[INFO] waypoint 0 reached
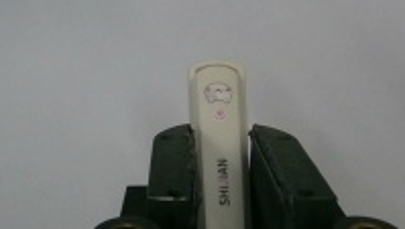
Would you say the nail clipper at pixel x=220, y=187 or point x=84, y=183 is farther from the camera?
point x=84, y=183

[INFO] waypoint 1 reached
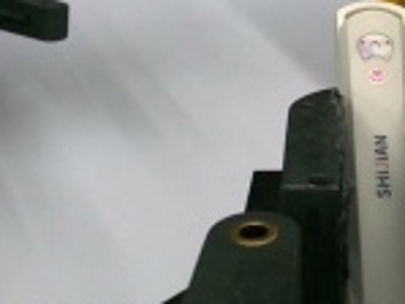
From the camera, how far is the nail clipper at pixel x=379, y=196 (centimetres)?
roughly 9.4 cm

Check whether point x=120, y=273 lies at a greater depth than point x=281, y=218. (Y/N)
Y

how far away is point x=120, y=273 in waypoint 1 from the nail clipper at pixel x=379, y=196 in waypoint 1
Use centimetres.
roughly 28.0 cm

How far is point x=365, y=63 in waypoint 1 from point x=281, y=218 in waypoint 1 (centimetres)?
roughly 4.7 cm

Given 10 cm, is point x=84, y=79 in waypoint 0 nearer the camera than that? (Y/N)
N

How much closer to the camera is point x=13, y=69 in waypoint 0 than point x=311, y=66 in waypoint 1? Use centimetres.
27.5 cm

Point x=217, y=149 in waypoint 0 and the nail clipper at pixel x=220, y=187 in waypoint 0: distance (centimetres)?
roughly 1.0 cm

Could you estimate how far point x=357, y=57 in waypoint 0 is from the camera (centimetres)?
roughly 18.2 cm

